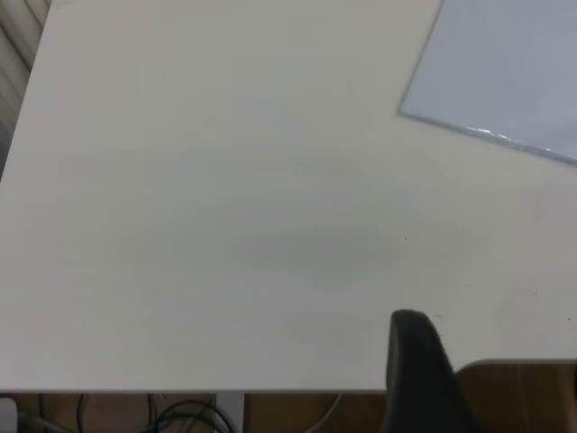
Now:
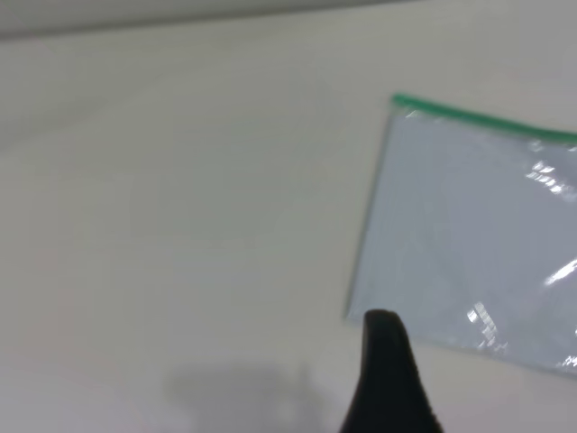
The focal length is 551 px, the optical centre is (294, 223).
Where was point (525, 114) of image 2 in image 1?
out of view
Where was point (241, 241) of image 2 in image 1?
[308, 51]
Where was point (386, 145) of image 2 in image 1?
out of view
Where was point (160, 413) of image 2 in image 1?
[223, 168]
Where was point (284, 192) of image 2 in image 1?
[351, 18]
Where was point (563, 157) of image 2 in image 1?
out of view
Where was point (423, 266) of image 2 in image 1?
[474, 80]
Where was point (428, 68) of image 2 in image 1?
out of view
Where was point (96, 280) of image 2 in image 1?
[182, 70]
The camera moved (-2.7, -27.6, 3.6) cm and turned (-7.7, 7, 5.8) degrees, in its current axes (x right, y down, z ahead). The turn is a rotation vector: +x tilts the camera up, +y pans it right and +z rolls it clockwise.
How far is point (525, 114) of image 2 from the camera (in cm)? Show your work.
Match in image 1: out of view, so can't triangulate
Depth by eye ~ 57.1 cm
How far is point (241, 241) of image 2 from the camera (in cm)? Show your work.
Match in image 1: (308, 51)
Lens distortion: small
Corrected for the turn = (308, 51) rotated by (7.7, -7, -5.8) degrees = (217, -33)
Parallax in y = -33 - 241 = -274 px
Pixels from centre = -33 - 223 = -256 px
Depth = (focal length * move down - pixels from centre * move ahead) / parallax = (551 * (-27.6) - (-256) * 3.6) / (-274) = (-15207.6 - (-921.6)) / (-274) = -14286 / (-274) = 52.1 cm
